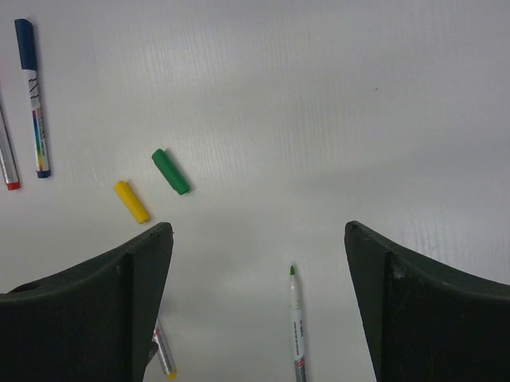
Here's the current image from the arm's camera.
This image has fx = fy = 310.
Distance from the fingertips to the blue-capped pen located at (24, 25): 11.5 inches.
From the end effector fingertips to the yellow cap located at (123, 190) it is 7.0 inches.
Measured along the approach axis, the fingertips are short of the green cap located at (163, 162) by 4.1 inches.
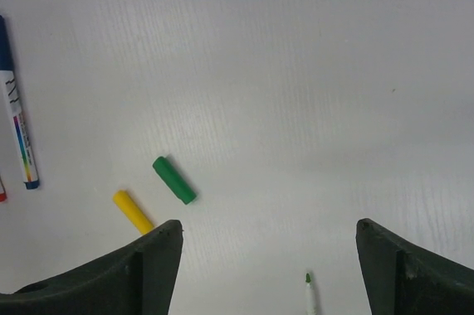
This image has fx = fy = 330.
Distance from the fingertips to the yellow cap located at (122, 199): 6.7 inches.
From the end effector fingertips to the pen located at (10, 92) it is 10.3 inches.
Measured along the approach axis, the fingertips are short of the green cap located at (164, 170) by 3.5 inches.
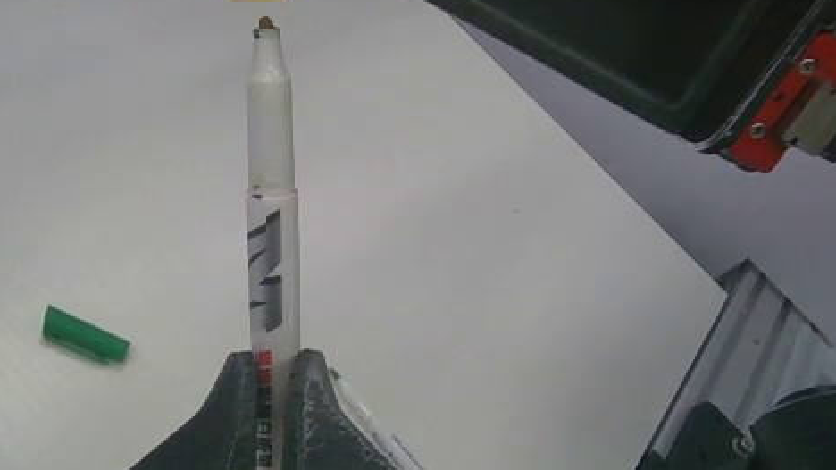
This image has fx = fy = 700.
Distance from the fingertips to the pen located at (270, 195): 1.6 inches.
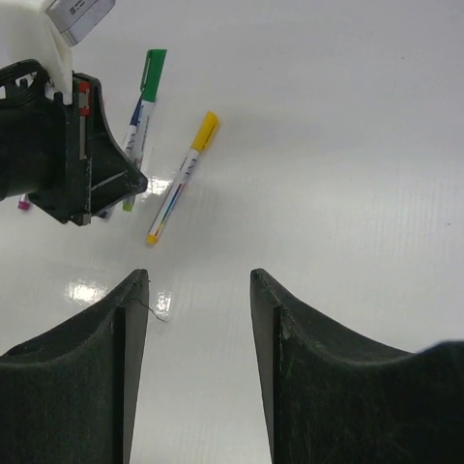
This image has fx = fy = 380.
Distance from the fingertips to the yellow cap located at (209, 126): 9.9 inches.
